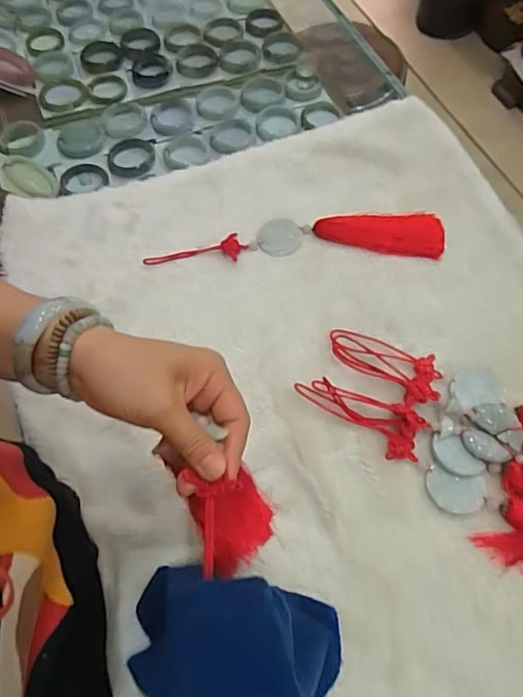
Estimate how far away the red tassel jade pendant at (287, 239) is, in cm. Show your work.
Edge pixels: (145, 258), (442, 252)
Actual size: about 32.9 cm
Size in pixels = sqrt((442 - 145)^2 + (258 - 252)^2) = 297 px
Focal length: about 520 px
Distance from the camera = focal length * actual size / size in pixels = 520 * 32.9 / 297 = 57.6 cm
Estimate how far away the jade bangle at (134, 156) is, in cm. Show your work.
Edge pixels: (107, 158), (155, 158)
Actual size: about 7.3 cm
Size in pixels = 155 - 107 = 48 px
Distance from the camera = focal length * actual size / size in pixels = 520 * 7.3 / 48 = 79.1 cm
